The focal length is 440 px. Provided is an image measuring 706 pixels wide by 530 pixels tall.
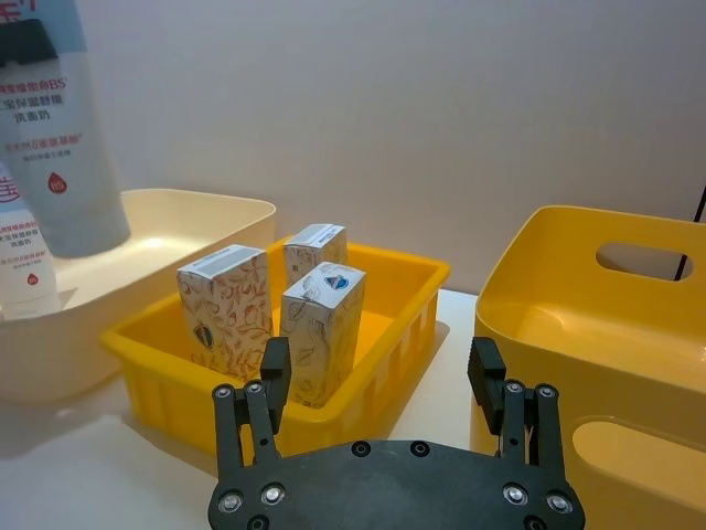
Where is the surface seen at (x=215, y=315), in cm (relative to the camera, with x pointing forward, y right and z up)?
(30.3, -9.8, -3.5)

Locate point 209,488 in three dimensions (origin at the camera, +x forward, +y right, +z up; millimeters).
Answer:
(262, -89, -136)

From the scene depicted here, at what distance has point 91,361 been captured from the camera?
0.325m

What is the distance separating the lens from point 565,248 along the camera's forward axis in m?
0.443

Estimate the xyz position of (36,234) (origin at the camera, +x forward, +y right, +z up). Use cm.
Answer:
(41.1, -30.5, 2.9)

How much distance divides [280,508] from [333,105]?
461 millimetres

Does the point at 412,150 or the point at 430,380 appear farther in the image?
the point at 412,150

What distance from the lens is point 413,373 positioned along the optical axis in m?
0.372

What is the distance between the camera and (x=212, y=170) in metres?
0.600

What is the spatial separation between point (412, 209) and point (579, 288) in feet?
0.653

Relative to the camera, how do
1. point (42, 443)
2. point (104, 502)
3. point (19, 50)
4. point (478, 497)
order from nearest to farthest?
point (478, 497) → point (19, 50) → point (104, 502) → point (42, 443)

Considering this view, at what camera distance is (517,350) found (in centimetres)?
20.1

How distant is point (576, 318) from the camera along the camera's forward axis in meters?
0.454

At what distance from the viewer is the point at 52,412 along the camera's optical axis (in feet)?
1.033

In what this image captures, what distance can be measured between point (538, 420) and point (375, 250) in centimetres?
31.4

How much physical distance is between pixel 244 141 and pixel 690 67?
472 millimetres

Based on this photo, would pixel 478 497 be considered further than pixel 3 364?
No

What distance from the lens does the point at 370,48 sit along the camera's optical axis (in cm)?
46.0

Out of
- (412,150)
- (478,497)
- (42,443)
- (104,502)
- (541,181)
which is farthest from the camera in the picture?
(412,150)

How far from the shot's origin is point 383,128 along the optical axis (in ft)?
1.594

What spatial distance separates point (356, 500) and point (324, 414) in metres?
0.119

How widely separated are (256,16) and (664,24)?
0.405m

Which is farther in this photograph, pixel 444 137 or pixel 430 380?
pixel 444 137
